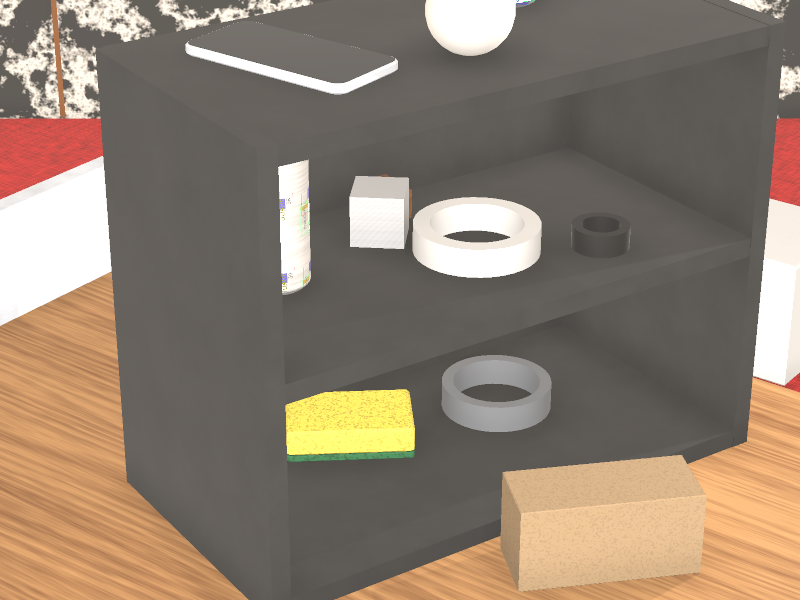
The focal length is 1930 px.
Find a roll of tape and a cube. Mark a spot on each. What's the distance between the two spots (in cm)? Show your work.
Roll of tape: at (496, 411), depth ≈ 164.5 cm
Cube: at (379, 212), depth ≈ 154.4 cm
Offset across the image ≈ 19.2 cm
Depth offset = 164.5 − 154.4 = 10.1 cm
Total distance = √(offset across the image² + depth offset²) = √(19.2² + 10.1²) = 21.7 cm
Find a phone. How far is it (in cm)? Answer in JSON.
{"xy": [292, 57], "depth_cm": 140.3}
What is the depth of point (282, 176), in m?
1.434
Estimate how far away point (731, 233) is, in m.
1.584
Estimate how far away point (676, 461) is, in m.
1.505
